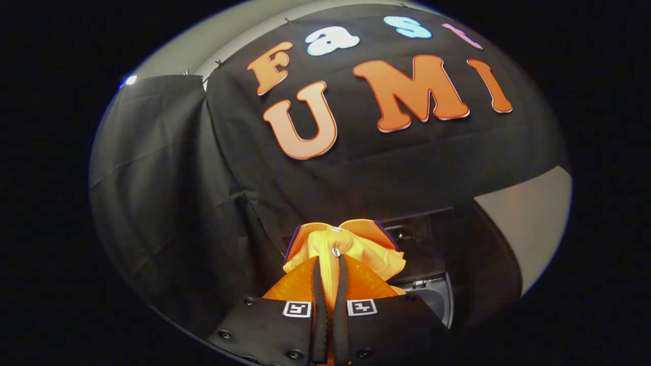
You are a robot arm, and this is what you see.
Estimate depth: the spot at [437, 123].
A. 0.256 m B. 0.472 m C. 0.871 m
B.
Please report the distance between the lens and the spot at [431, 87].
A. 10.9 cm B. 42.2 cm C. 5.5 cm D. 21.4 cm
B.
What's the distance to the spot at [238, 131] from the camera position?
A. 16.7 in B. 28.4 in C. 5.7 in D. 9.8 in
B.
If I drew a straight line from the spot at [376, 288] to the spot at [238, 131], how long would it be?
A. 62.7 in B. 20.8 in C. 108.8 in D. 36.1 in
D.
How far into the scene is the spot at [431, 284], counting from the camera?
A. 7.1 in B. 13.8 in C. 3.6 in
B.
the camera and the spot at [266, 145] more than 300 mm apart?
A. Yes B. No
A.
